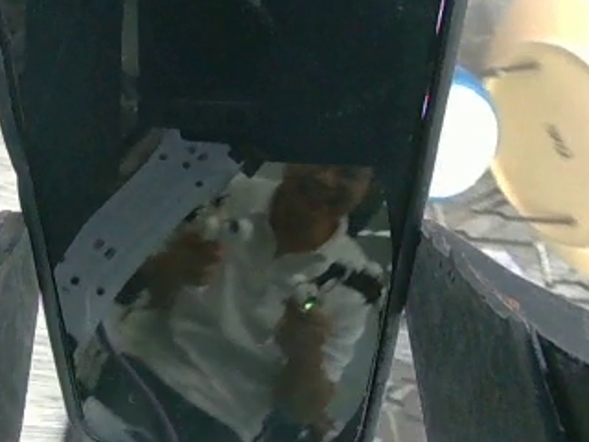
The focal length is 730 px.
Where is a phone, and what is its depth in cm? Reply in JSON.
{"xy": [221, 0], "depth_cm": 11.1}
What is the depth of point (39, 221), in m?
0.138
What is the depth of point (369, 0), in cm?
11.1
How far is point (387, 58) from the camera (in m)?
0.116
